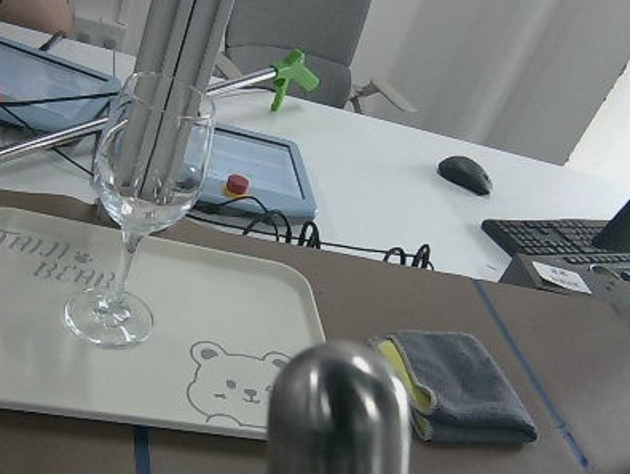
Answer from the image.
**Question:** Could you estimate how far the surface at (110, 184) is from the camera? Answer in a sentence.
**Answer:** It's 19.5 inches away.

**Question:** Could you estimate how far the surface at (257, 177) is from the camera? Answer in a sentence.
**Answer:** It's 41.6 inches away.

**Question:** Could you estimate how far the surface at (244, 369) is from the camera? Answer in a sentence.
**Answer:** It's 23.3 inches away.

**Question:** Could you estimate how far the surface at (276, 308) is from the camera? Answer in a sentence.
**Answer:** It's 26.7 inches away.

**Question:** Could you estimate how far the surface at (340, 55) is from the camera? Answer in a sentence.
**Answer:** It's 87.2 inches away.

